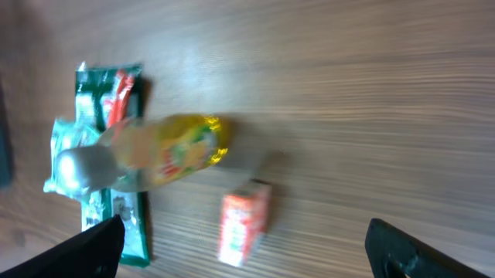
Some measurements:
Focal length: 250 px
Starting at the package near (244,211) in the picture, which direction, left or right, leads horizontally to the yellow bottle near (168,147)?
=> left
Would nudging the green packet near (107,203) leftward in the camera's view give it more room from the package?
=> yes
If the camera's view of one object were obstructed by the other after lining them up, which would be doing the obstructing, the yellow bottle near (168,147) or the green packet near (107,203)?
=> the yellow bottle
